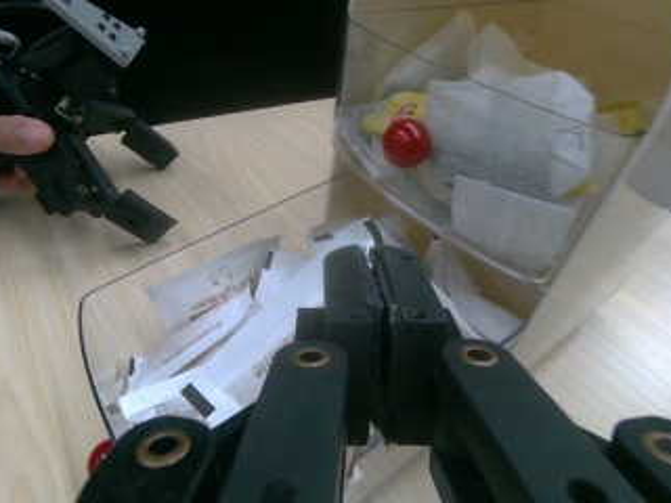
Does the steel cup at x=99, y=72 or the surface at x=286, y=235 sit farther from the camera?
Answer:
I don't see the steel cup anywhere in the frame.
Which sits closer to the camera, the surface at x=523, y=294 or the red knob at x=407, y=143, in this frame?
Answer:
The red knob at x=407, y=143 is closer.
